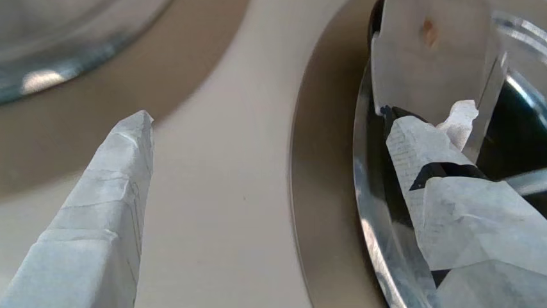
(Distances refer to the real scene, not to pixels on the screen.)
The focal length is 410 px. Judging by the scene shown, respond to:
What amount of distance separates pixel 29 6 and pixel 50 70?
29 millimetres

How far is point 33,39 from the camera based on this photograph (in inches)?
6.25

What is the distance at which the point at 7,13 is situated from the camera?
0.514ft

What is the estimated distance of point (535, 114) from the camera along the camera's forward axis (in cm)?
28.4

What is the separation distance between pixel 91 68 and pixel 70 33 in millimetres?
17

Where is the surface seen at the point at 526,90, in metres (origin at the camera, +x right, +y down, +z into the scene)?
(0.167, -0.043, 0.285)

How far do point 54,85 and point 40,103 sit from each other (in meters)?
0.010

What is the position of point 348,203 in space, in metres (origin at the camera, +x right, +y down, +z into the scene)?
(0.035, 0.023, 0.198)

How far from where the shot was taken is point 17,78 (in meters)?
0.153

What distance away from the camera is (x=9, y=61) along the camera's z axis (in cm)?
15.3

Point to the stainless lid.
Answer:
(387, 240)

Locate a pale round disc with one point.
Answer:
[431,29]

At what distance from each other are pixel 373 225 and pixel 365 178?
0.022 metres

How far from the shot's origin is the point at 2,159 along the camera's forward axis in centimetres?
14.6

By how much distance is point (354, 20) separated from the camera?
23.1 centimetres

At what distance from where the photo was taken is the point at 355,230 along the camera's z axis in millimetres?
196
